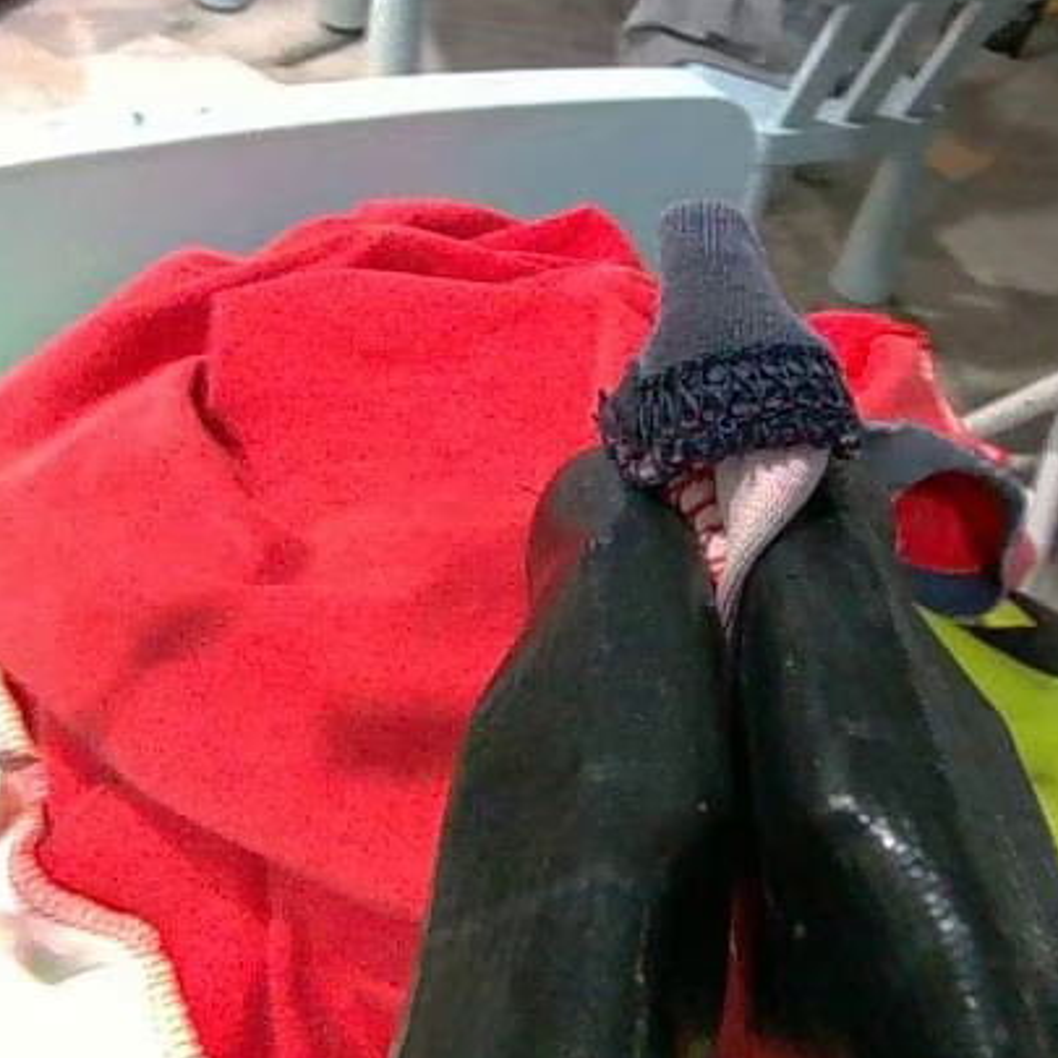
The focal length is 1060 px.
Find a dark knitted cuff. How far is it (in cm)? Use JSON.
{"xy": [704, 411], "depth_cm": 7.6}
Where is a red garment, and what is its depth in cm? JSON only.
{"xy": [233, 515], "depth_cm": 21.2}
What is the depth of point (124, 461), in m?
0.219
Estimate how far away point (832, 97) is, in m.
1.102
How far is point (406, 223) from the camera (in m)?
0.302
